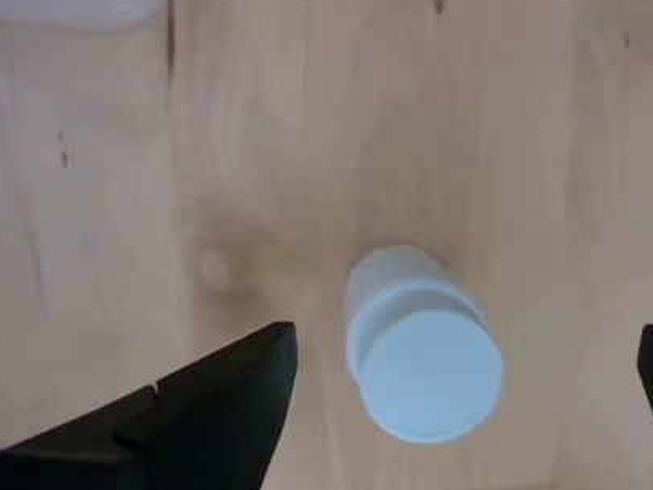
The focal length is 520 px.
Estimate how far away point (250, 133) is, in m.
0.184
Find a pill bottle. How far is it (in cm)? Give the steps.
Pixel: (420, 345)
Endpoints: (350, 372), (482, 314)
Span in pixels = sqrt((482 - 350)^2 + (372 - 314)^2) = 144 px
True span: about 3.9 cm
Distance = focal length * true span / span in pixels = 520 * 3.9 / 144 = 14.1 cm
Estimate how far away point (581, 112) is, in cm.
20.1
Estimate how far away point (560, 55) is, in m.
0.196
